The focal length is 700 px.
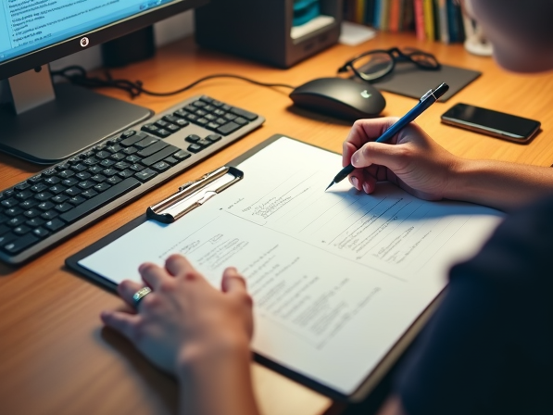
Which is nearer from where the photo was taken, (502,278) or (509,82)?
(502,278)

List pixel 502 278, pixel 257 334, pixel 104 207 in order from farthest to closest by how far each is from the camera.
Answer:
pixel 104 207, pixel 257 334, pixel 502 278

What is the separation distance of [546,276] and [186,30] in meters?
1.14

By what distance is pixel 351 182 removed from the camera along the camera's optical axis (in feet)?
3.04

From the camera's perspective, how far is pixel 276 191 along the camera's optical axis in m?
0.92

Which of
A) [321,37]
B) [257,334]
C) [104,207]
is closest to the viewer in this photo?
[257,334]

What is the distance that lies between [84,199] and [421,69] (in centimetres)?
71

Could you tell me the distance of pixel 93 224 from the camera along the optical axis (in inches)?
34.0

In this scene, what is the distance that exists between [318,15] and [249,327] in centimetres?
93

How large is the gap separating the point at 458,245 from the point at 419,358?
0.27 m

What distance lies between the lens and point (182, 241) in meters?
0.82

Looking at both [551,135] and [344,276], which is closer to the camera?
[344,276]

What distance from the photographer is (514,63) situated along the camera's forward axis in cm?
72

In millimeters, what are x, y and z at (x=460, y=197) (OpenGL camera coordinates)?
(236, 12, -888)

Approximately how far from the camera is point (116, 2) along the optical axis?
105cm

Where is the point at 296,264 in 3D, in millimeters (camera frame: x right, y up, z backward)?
(23, -63, -771)

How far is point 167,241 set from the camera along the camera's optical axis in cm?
82

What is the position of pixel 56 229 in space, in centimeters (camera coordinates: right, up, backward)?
(-26, -3, -83)

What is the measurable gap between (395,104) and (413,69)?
164 millimetres

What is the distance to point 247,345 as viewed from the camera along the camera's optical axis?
2.11 feet

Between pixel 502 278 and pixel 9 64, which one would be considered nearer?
pixel 502 278

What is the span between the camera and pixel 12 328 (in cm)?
71

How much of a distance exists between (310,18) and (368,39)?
0.14 metres
